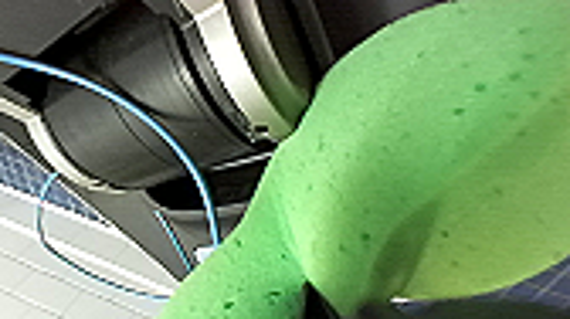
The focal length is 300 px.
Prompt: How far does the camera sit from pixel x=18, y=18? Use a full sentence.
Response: Pixel x=18, y=18 is at a depth of 0.130 metres.

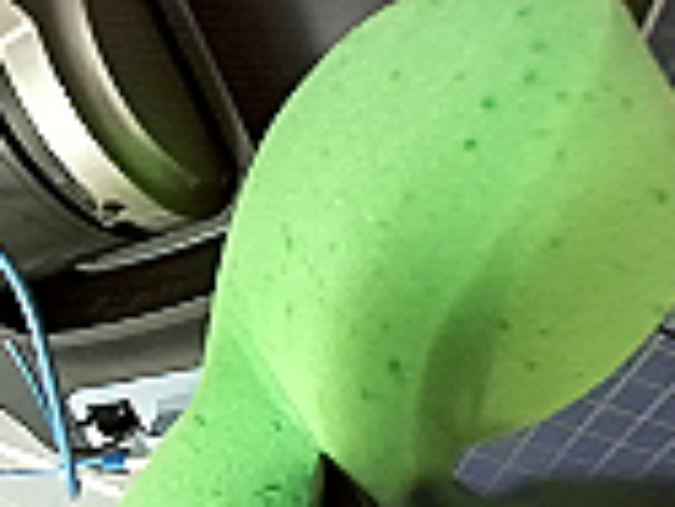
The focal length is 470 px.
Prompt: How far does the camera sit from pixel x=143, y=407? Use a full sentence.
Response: Pixel x=143, y=407 is at a depth of 0.297 metres.

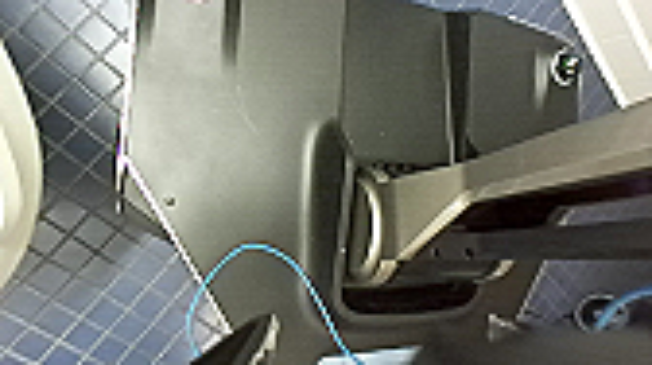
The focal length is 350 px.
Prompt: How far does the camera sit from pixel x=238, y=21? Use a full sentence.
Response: Pixel x=238, y=21 is at a depth of 0.373 metres.

